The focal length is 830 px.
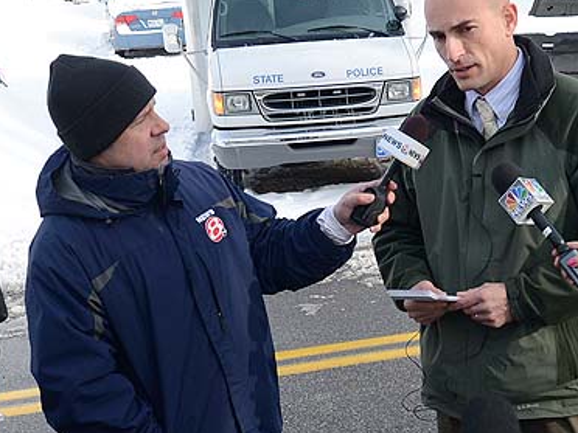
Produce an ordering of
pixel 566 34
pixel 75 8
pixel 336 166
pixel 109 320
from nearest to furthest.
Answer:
pixel 109 320 → pixel 336 166 → pixel 566 34 → pixel 75 8

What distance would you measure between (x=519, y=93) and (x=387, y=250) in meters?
0.70

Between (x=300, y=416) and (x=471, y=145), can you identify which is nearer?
(x=471, y=145)

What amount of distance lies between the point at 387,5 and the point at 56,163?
24.2ft

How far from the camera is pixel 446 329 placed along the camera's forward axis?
261 centimetres

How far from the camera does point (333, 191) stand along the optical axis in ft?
28.6

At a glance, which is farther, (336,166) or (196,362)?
(336,166)

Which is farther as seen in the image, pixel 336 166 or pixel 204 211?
pixel 336 166

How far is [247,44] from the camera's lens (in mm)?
8830

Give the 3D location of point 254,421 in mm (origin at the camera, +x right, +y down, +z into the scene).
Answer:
(-97, 584, 2377)

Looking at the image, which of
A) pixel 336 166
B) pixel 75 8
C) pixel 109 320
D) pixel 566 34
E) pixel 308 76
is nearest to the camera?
pixel 109 320

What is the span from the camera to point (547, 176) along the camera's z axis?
95.6 inches

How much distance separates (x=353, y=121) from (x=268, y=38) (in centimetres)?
137

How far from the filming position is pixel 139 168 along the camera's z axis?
7.65 ft

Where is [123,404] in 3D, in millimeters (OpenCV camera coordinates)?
(-421, 483, 2185)

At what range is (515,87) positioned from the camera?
8.38 feet

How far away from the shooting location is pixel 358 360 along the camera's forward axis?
4.85 m

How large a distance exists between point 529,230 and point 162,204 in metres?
1.08

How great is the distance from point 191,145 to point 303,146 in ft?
11.5

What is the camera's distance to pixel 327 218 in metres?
2.57

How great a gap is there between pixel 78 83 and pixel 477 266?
1256 mm

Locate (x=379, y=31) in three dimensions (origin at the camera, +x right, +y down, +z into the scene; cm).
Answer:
(97, -197, 887)

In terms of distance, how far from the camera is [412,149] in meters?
2.46
